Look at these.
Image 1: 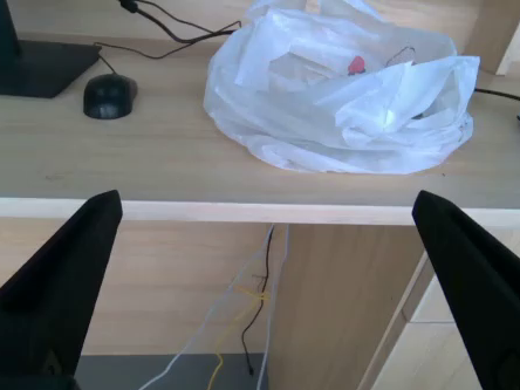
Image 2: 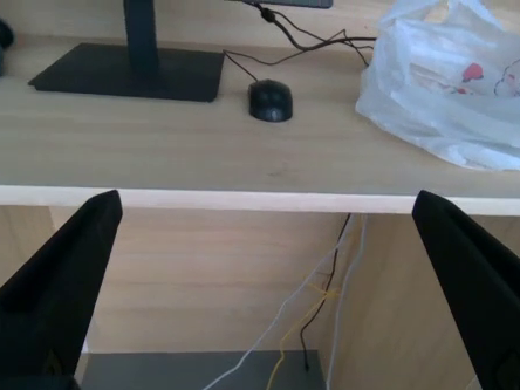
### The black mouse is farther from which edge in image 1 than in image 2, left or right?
right

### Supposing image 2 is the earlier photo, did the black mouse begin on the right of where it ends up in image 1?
yes

